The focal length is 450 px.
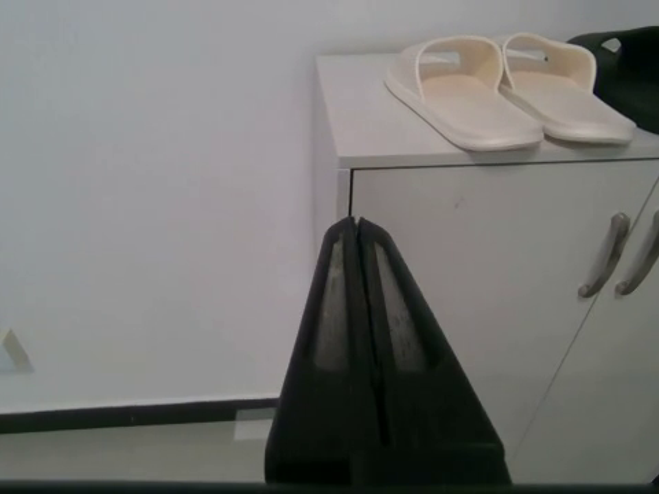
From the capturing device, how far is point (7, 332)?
540 mm

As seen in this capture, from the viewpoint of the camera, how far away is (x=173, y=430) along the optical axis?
676mm

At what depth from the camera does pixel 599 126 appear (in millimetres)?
236

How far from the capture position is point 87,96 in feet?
1.31

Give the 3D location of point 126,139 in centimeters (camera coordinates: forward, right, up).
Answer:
(42.5, -19.6, 10.4)

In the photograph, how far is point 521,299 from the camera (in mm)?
315

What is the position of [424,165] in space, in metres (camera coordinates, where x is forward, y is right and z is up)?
(0.238, 0.050, 0.043)

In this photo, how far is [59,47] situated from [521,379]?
484 millimetres

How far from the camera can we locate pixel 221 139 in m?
0.43

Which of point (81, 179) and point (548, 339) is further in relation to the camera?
point (81, 179)

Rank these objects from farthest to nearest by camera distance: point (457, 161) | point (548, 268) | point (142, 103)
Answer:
point (142, 103) > point (548, 268) > point (457, 161)

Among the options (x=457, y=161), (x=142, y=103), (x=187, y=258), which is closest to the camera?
(x=457, y=161)

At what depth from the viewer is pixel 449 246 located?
275 millimetres

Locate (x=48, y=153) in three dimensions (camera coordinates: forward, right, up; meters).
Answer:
(0.422, -0.272, 0.091)

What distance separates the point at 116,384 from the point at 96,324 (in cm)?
12.3

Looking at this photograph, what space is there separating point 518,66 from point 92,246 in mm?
448

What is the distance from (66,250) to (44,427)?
13.63 inches

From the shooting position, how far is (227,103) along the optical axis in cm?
41.7

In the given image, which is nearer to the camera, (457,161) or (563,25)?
(457,161)

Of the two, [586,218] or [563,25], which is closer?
[586,218]

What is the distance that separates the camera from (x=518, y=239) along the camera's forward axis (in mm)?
280

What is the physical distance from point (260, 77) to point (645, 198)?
1.035ft

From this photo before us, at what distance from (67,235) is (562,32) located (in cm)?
53.9
